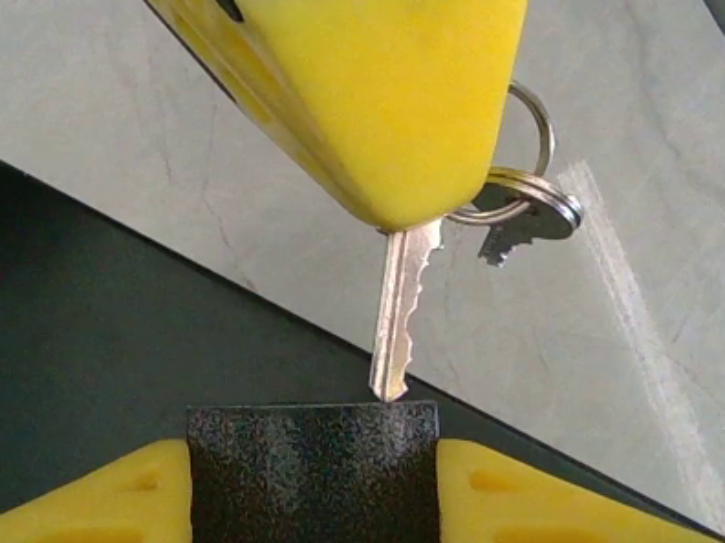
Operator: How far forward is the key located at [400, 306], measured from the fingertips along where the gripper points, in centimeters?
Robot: about 1.5 centimeters
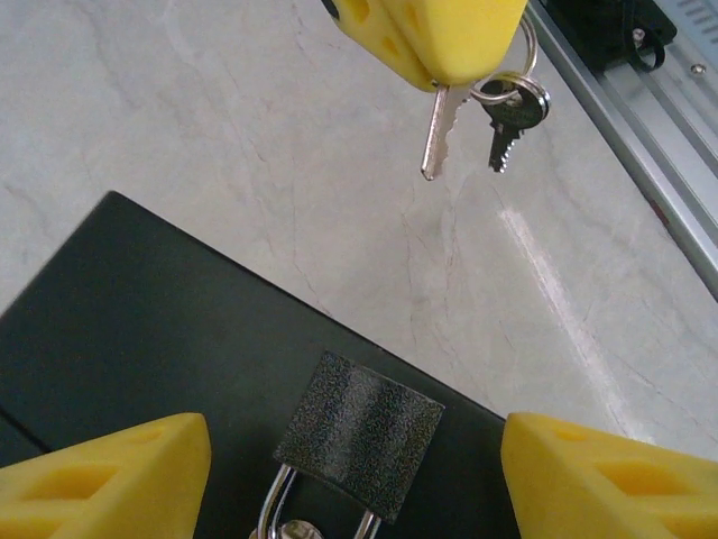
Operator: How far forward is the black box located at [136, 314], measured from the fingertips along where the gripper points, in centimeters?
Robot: about 4.5 centimeters
